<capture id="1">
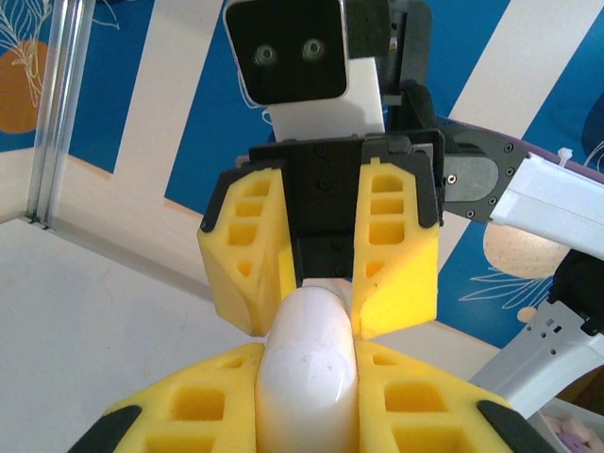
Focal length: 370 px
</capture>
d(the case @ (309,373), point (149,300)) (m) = 0.642
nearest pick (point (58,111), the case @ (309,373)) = case @ (309,373)
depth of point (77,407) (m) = 0.431
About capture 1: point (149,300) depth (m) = 0.641
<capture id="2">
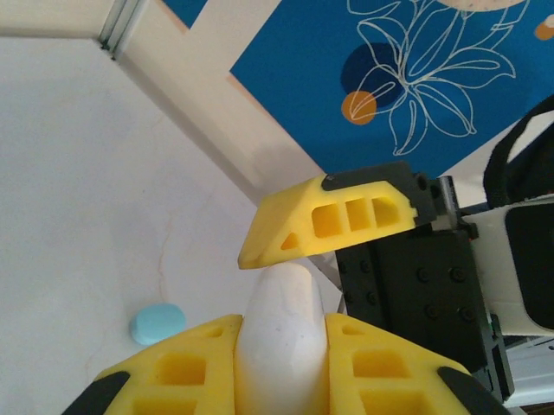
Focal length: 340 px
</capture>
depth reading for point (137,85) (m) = 0.659
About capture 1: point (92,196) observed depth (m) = 0.748
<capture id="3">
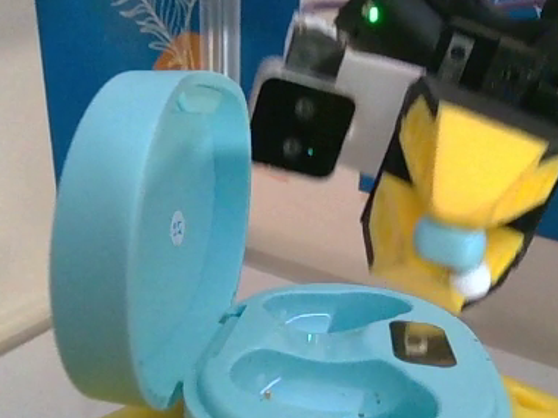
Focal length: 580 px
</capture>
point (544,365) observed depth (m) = 0.639
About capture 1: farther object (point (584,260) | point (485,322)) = point (485,322)
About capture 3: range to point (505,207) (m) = 0.164
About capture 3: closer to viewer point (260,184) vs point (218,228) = point (218,228)
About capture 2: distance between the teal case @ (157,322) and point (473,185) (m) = 0.556
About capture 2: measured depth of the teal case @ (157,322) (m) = 0.379
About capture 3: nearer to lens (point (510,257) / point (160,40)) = point (510,257)
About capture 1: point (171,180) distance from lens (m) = 0.714
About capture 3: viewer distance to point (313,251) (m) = 0.879
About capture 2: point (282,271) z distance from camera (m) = 0.089
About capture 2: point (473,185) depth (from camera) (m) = 0.599
